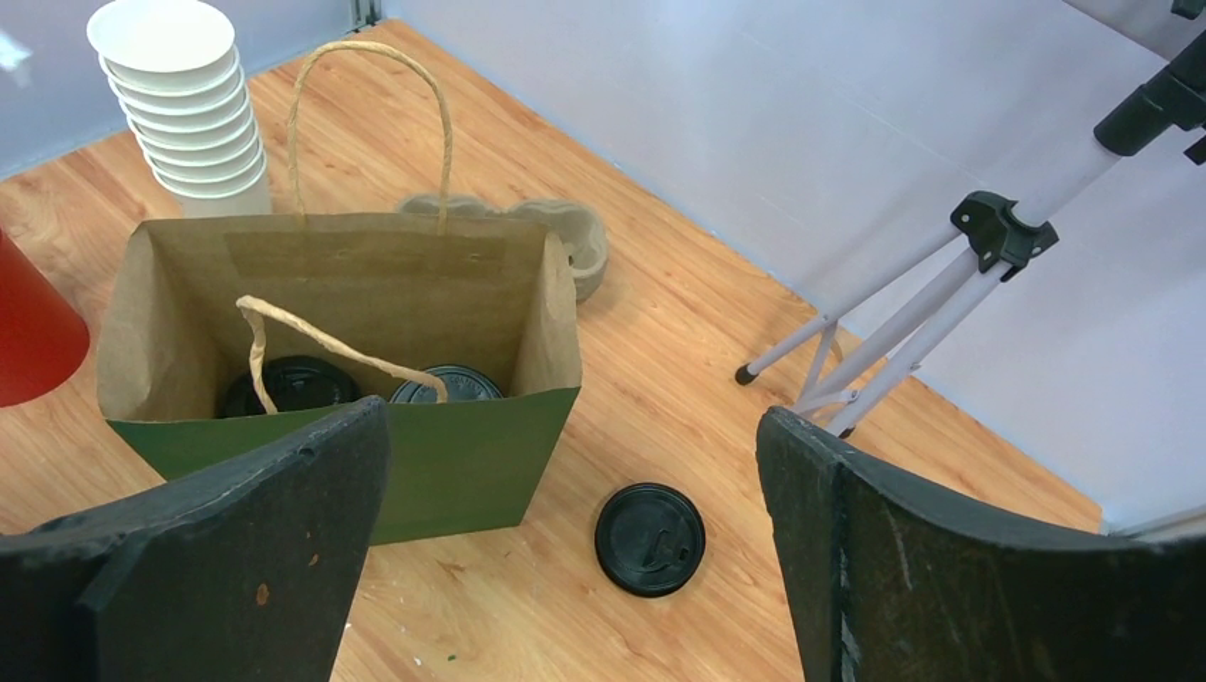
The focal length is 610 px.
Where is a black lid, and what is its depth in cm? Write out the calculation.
Position in the image: (650, 543)
Opposite edges: (649, 483), (649, 596)
Size in pixels = 596 - 483 = 113 px
Real size: about 9.3 cm
Depth = focal length * real size / size in pixels = 610 * 9.3 / 113 = 50.2 cm
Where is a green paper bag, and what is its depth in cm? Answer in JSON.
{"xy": [437, 290], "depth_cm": 39.7}
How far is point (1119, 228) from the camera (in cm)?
51.3
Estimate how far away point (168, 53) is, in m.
0.42
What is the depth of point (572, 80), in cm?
76.7
